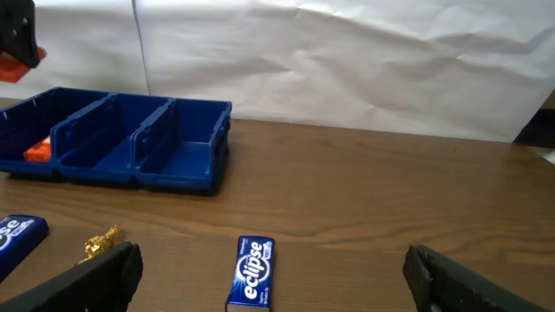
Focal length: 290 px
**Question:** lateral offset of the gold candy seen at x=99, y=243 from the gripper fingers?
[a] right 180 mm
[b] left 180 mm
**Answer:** [b] left 180 mm

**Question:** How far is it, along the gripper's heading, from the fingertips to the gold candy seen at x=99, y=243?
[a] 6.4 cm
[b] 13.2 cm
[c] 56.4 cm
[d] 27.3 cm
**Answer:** [b] 13.2 cm

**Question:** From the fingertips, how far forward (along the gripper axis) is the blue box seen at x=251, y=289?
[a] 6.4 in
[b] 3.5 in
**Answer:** [b] 3.5 in

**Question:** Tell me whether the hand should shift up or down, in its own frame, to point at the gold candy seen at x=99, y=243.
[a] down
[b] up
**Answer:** [a] down

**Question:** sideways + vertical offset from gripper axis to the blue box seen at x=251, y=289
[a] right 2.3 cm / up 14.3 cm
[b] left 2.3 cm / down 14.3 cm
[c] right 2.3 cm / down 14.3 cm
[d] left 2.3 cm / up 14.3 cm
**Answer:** [b] left 2.3 cm / down 14.3 cm

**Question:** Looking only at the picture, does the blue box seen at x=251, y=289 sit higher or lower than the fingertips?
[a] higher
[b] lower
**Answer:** [b] lower

